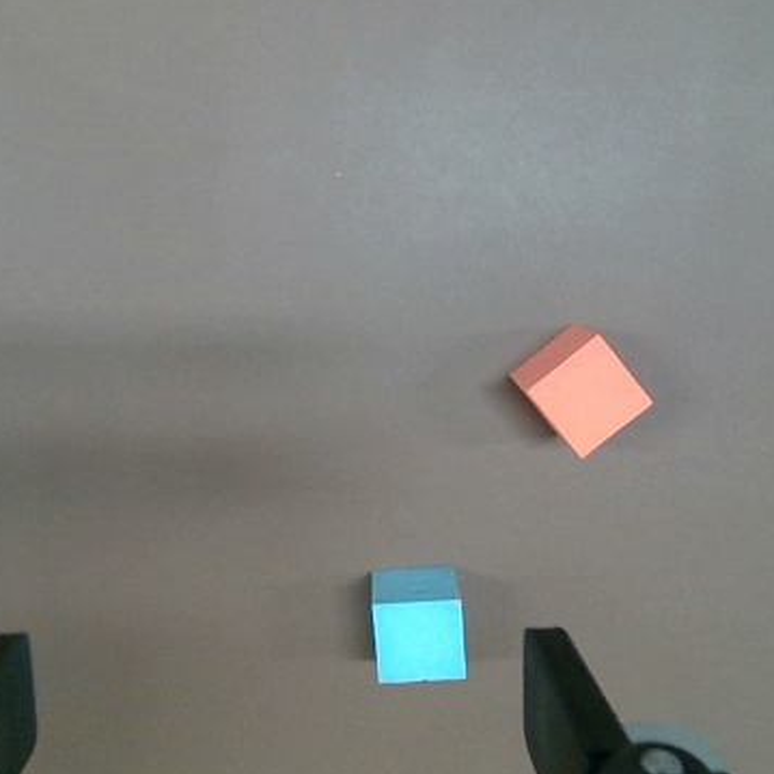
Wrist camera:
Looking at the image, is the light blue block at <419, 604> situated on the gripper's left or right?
Right
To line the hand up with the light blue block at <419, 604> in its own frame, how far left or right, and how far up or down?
Right: 7.2 centimeters and down: 16.9 centimeters
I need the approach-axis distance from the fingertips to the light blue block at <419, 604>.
~38.9 centimeters
